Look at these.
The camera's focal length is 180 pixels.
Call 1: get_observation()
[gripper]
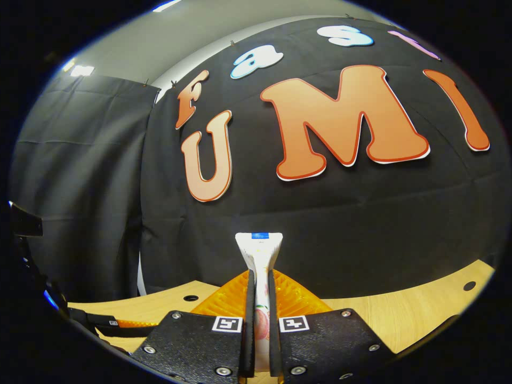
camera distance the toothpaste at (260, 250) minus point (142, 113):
-602 mm
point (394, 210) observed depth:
257 mm
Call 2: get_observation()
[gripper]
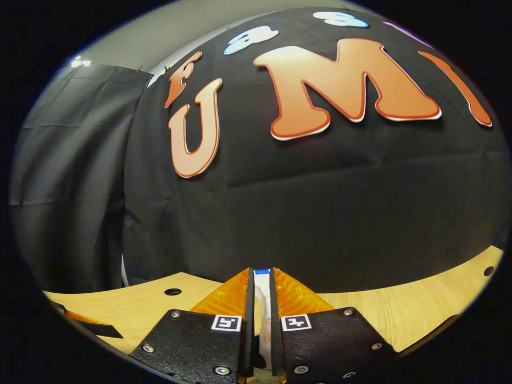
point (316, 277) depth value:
294 mm
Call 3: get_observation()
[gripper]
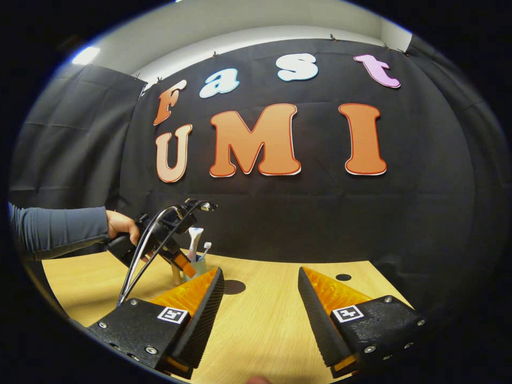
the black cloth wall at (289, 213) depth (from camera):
581 mm
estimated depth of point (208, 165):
680 mm
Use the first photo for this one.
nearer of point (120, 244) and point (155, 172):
Point (120, 244)
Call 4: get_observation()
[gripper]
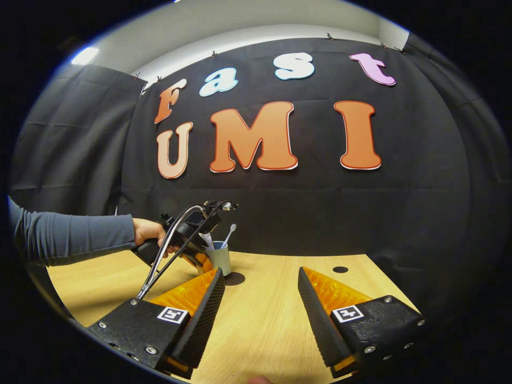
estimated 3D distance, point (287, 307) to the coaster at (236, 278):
204 mm
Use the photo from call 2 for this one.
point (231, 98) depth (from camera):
369 mm
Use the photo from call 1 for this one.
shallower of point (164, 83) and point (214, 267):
Point (214, 267)
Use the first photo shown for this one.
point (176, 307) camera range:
358 mm
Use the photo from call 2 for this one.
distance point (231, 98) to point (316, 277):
507 mm
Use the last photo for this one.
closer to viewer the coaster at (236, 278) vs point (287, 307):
Point (287, 307)
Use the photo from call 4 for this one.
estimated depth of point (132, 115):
859 mm
